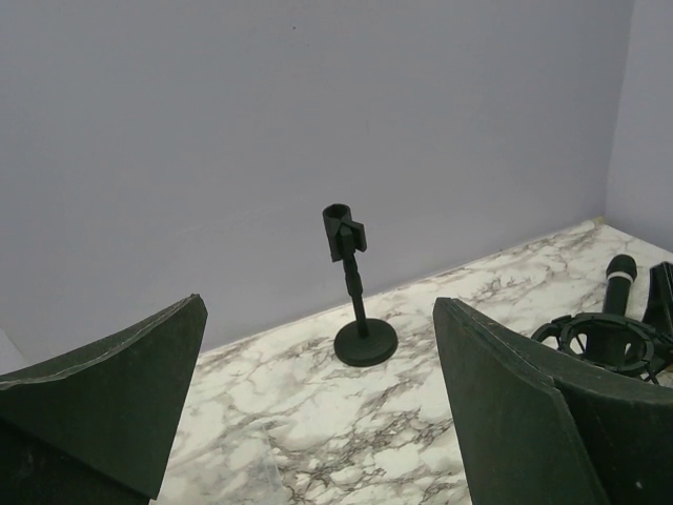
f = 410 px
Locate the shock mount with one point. (605,339)
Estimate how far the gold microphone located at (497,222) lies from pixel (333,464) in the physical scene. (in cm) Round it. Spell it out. Gold microphone not visible.
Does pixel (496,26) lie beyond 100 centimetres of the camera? No.
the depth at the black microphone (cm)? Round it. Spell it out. Sixty-eight centimetres.
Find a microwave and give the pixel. Not found.
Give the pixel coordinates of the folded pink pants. Not visible.
